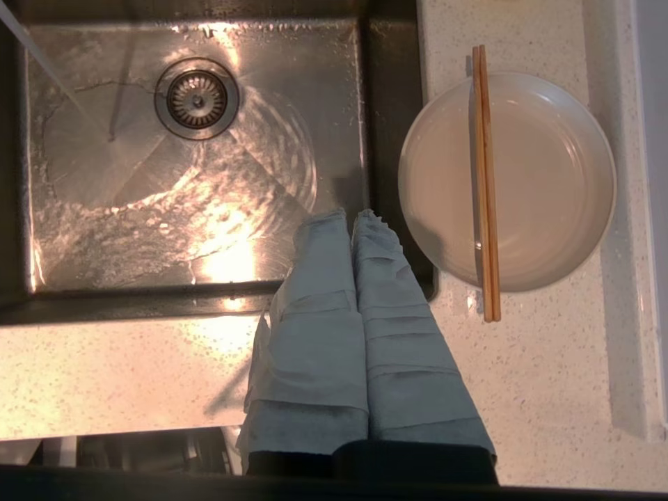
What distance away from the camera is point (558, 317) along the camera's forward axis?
0.437 metres

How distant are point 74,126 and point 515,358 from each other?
2.065ft

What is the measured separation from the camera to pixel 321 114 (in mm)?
647

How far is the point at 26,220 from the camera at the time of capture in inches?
23.34

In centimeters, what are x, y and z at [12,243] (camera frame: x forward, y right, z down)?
(56.6, -42.9, -1.0)

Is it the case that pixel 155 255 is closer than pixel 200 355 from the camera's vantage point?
No

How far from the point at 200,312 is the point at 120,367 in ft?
0.295

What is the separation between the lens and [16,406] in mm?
374

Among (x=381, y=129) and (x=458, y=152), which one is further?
(x=381, y=129)

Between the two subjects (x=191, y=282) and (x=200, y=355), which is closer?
(x=200, y=355)

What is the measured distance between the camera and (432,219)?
1.360 ft

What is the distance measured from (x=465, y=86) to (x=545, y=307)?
21.9 cm

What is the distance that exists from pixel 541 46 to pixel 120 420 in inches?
20.57

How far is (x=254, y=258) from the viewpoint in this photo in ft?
2.041

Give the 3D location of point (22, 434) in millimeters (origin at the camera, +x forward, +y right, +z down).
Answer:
(372, -273, 162)

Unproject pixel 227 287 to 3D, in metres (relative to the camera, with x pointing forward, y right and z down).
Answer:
(0.608, -0.146, 0.051)

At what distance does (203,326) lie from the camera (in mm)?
399

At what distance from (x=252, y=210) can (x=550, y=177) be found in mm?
374

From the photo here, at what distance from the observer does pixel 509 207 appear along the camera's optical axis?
42.1 cm

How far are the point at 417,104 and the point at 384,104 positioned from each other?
121 mm

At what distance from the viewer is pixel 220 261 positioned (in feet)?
2.021
